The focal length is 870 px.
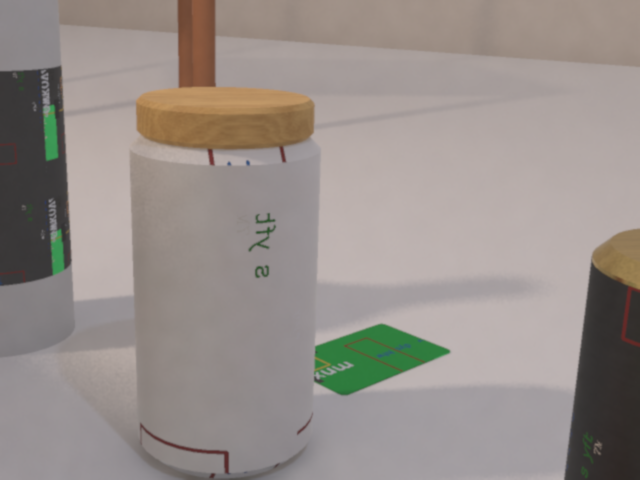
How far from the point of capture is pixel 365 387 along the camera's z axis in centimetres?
44.0

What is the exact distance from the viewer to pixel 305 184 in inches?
13.13

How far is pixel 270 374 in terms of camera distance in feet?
1.125

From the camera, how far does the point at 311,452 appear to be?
1.239ft

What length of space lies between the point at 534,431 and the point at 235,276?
169 mm

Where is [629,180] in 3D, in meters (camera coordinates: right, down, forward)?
(0.340, -0.065, 0.954)

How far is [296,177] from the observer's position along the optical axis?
12.91 inches

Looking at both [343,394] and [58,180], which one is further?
[58,180]

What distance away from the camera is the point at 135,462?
365mm

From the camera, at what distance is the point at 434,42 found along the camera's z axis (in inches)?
110.69

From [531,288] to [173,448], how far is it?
0.323 meters

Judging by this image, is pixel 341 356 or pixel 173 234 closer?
pixel 173 234

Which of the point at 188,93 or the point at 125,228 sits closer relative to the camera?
the point at 188,93

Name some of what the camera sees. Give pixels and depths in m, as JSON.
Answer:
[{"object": "jar", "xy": [224, 276], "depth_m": 0.325}]

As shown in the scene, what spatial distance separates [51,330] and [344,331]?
0.542 feet

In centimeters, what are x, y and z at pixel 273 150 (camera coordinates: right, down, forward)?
(-1.7, -3.3, 32.2)

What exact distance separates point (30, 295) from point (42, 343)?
2.9cm

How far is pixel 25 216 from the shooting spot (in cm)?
44.9
